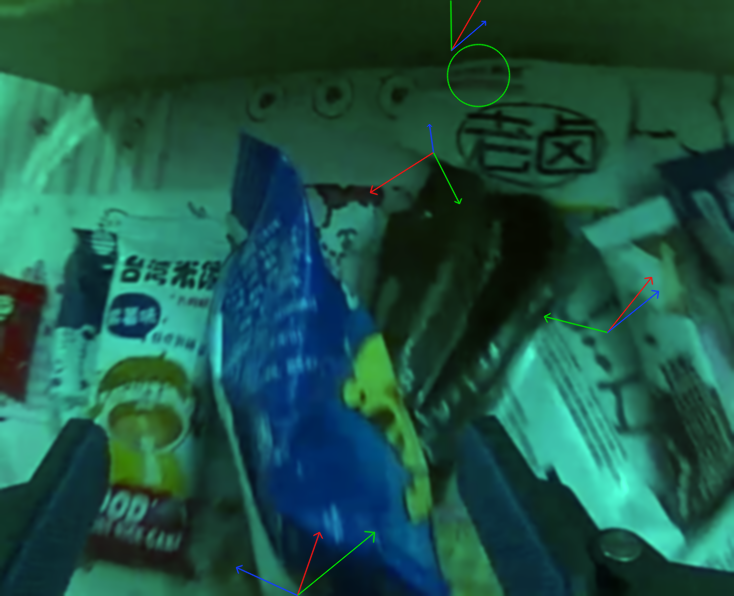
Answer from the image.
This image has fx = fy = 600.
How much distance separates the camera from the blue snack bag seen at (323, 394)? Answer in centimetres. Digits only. 11.1
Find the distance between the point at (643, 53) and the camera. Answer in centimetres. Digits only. 15.6
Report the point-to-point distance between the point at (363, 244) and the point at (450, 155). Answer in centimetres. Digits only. 3.8
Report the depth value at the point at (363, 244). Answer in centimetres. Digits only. 18.2
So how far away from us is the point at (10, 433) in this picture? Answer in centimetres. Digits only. 18.5
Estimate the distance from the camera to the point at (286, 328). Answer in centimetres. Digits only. 11.1
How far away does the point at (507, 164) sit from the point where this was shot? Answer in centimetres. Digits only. 17.2
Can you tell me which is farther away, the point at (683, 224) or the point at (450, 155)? point at (450, 155)
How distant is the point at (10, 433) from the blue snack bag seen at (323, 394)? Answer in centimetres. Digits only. 14.3
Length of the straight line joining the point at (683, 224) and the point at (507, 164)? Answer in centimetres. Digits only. 5.5
